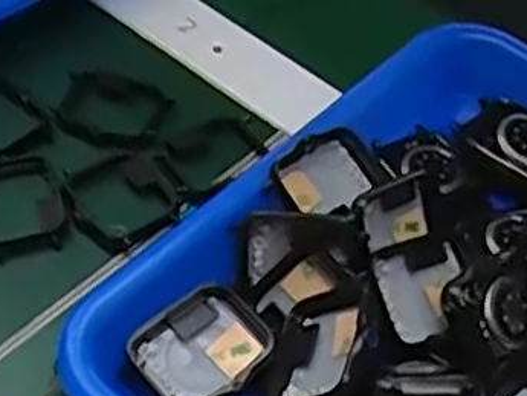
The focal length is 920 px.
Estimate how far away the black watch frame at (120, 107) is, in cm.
39.9
